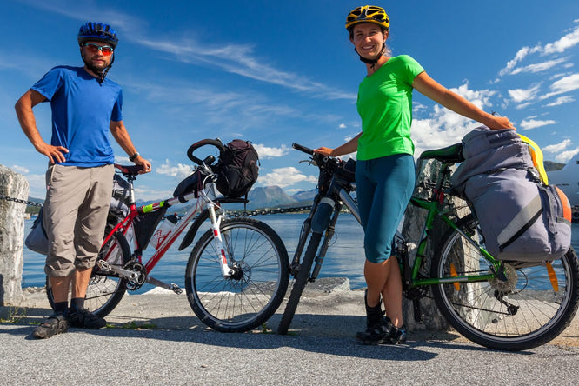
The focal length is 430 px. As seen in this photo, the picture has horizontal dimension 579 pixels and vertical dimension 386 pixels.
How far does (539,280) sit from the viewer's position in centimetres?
293

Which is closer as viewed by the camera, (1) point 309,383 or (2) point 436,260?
(1) point 309,383

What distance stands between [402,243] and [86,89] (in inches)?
110

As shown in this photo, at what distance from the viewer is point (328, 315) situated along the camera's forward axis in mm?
4014

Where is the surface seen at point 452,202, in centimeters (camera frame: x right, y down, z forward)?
(122, 7, 316)

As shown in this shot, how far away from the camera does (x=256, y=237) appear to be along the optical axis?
11.9 ft

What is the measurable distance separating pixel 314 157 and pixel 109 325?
2.22 metres

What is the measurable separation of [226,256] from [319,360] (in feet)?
4.43

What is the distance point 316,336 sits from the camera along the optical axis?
323 centimetres

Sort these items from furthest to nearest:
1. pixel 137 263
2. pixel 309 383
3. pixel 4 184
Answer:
1. pixel 4 184
2. pixel 137 263
3. pixel 309 383

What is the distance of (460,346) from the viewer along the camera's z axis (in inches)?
112

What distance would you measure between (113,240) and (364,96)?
2.64m

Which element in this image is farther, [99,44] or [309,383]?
[99,44]

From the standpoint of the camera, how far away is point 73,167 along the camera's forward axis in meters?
3.44

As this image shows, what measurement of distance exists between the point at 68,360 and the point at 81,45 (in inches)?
97.9

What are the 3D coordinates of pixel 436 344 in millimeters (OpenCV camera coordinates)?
(998, 1023, 2891)

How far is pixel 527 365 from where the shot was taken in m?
2.38

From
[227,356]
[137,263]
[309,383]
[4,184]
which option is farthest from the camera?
[4,184]

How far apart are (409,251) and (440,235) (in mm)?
255

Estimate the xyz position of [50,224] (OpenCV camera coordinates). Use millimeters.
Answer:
(-1817, 240, 3333)

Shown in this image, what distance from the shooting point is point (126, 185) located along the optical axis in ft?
13.7

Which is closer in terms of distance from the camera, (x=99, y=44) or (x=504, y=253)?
(x=504, y=253)

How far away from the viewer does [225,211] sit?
3764 millimetres
